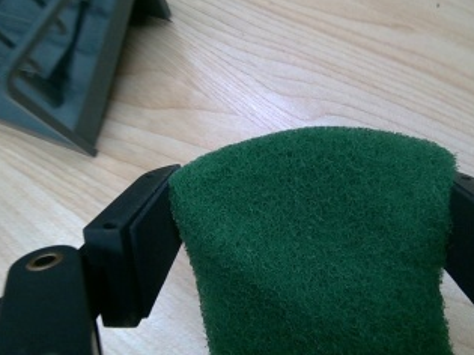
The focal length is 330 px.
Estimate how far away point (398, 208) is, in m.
0.079
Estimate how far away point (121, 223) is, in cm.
6.6
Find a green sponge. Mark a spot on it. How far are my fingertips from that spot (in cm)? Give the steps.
Where the fingertips would meet: at (302, 193), depth ≈ 11.2 cm
Green sponge: at (310, 208), depth ≈ 7.9 cm
Ahead = object depth - fingertip depth = 7.9 - 11.2 = -3.3 cm
Right of the fingertips ≈ -0.1 cm
Down from the fingertips ≈ 0.2 cm
Straight-line distance = sqrt(ahead^2 + right^2 + down^2) = sqrt((-3.3)^2 + (-0.1)^2 + 0.2^2) = 3.3 cm
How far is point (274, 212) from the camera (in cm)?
7.9
